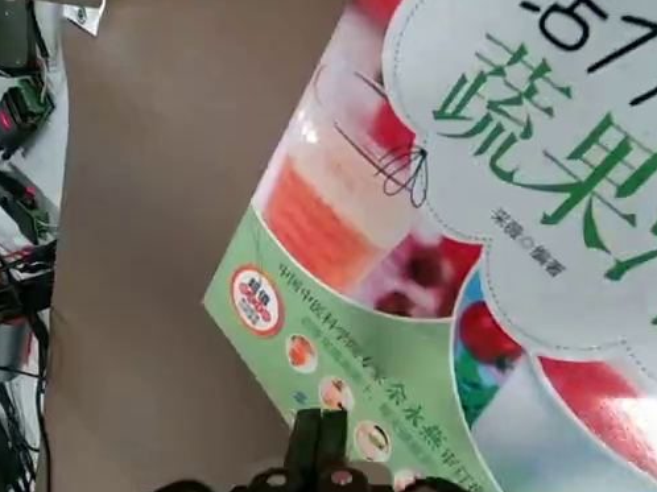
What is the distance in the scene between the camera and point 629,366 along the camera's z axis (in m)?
0.131

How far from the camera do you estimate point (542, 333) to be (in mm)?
144

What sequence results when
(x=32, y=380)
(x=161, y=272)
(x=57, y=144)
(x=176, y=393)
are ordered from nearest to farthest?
1. (x=161, y=272)
2. (x=176, y=393)
3. (x=57, y=144)
4. (x=32, y=380)

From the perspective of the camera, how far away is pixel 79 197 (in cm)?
38.9

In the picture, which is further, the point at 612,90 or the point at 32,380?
the point at 32,380

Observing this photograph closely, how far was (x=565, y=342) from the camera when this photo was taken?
0.462 ft

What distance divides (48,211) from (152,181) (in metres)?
0.177

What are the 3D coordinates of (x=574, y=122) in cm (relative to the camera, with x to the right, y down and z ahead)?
(6.3, -3.2, 12.7)

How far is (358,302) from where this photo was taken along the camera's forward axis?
0.187 meters

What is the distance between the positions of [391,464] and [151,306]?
0.228 m

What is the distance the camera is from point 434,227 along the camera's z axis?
0.160 meters

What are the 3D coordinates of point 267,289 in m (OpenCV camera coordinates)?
(-0.026, 0.019, 0.220)

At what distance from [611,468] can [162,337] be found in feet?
0.977

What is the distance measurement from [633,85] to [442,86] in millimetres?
50

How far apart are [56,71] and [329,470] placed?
1.247 feet

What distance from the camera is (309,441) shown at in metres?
0.128

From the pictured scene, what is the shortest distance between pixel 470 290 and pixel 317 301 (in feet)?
0.218

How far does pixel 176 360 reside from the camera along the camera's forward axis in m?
0.362

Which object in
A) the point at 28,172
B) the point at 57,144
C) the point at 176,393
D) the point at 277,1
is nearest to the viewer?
the point at 277,1

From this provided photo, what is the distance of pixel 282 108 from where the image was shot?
0.249 meters

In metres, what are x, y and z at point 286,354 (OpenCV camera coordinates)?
(-0.018, 0.047, 0.223)

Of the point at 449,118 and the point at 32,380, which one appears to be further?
the point at 32,380
